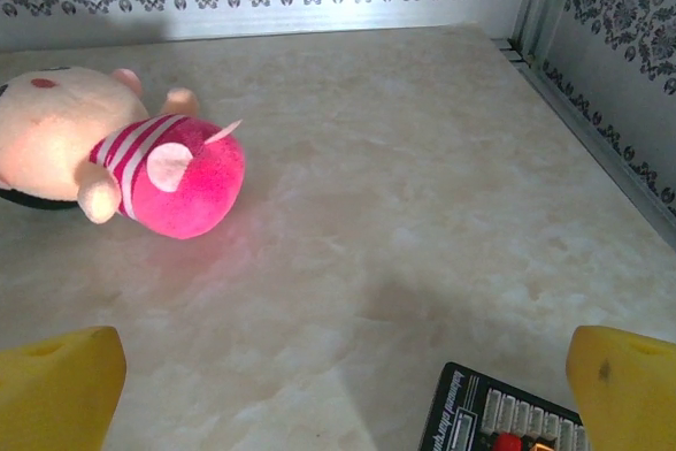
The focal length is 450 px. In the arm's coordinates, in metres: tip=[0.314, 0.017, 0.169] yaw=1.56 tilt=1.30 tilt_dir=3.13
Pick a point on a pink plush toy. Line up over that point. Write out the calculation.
Pink plush toy: at (69, 137)
Where the gripper would land: below the image
Offset right in the image ≈ -0.168 m
Offset up in the image ≈ 0.178 m
Image right, in the arm's axes = (cos(yaw), sin(yaw)) = (cos(1.56), sin(1.56)) = (0.011, 1.000)
Image up, in the arm's axes = (-sin(yaw), cos(yaw)) = (-1.000, 0.011)
Move = offset right × image right + offset up × image up = -0.168 × (0.011, 1.000) + 0.178 × (-1.000, 0.011) = (-0.180, -0.166) m
Target = tip + move = (0.314, 0.017) + (-0.180, -0.166) = (0.134, -0.149) m
Distance to move = √((-0.180)² + (-0.166)²) = 0.245 m
Lined up before the move (within 0.02 m)? 0.245 ≥ 0.02, so no
